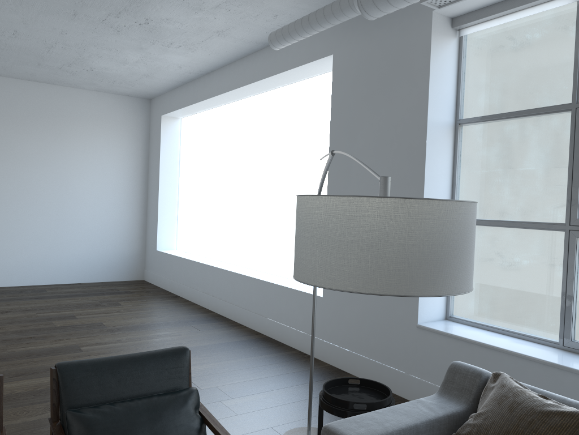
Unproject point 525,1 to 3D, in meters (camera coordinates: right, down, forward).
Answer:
(1.58, -1.45, 3.37)

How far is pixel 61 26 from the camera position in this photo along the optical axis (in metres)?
5.28

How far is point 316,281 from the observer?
1099 millimetres

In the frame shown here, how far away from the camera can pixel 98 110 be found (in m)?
8.46

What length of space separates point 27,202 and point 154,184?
1976mm

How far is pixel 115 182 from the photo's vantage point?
28.4 ft

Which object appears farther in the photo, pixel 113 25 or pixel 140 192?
pixel 140 192

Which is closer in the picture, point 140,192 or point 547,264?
point 140,192

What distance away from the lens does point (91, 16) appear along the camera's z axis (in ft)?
16.2

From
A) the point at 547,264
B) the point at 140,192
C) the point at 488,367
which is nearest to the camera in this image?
the point at 488,367

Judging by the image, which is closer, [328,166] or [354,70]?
[328,166]

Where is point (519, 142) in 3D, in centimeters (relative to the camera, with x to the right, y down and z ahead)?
(673, -219, 1468)

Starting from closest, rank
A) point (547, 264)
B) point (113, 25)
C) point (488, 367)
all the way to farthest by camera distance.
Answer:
1. point (488, 367)
2. point (113, 25)
3. point (547, 264)

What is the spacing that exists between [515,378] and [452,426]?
1078 mm

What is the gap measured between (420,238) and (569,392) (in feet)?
8.05

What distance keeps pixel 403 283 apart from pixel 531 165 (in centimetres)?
1551

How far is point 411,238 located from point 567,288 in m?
2.68

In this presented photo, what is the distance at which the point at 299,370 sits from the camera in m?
4.42

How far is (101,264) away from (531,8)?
24.5ft

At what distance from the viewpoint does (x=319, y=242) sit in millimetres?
1097

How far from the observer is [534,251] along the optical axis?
47.4 feet

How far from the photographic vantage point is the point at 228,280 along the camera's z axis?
6.33 m

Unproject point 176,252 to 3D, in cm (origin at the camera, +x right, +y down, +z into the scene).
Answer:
(-188, 58, 833)
